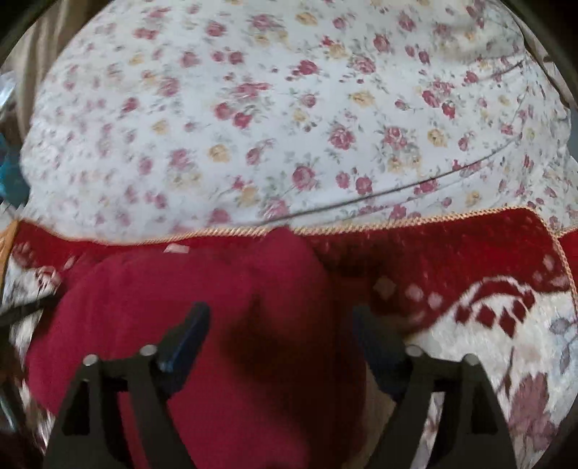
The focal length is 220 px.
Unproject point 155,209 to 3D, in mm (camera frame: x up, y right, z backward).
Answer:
(53, -177, -280)

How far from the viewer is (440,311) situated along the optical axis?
161mm

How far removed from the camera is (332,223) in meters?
0.250

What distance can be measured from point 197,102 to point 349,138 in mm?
190

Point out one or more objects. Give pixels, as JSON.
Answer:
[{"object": "thin dark cable", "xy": [377, 195]}]

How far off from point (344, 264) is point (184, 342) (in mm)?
186

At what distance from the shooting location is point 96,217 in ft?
1.015

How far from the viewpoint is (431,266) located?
19.7 centimetres

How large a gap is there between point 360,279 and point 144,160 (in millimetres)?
315

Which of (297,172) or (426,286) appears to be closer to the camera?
(426,286)

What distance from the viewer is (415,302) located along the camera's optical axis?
0.582 ft

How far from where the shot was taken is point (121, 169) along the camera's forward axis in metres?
0.263

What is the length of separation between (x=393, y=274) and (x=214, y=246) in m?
0.208

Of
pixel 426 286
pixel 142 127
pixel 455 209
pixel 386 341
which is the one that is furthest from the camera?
pixel 142 127

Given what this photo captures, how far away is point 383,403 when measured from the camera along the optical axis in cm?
11.9

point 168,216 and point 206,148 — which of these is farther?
point 168,216

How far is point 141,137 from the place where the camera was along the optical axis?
242 millimetres

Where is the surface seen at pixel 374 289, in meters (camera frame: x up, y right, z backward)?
(-0.042, 0.093, -0.199)
